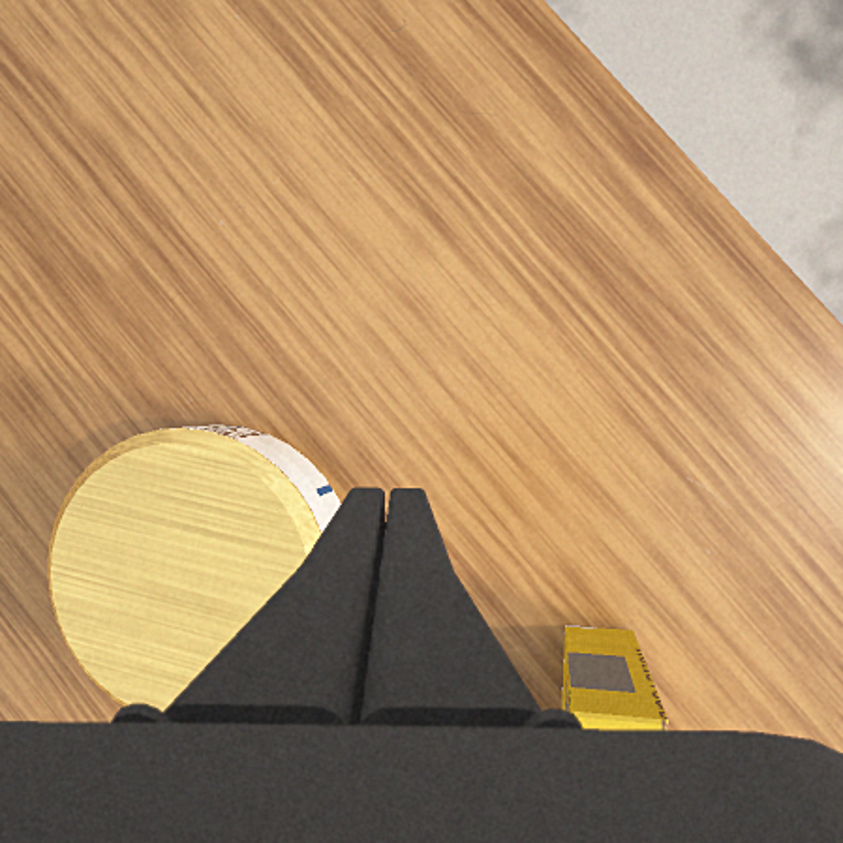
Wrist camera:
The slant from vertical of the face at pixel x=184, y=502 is 90°.
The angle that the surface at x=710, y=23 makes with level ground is 0°.
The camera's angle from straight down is 10°.
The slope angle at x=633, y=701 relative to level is 90°.
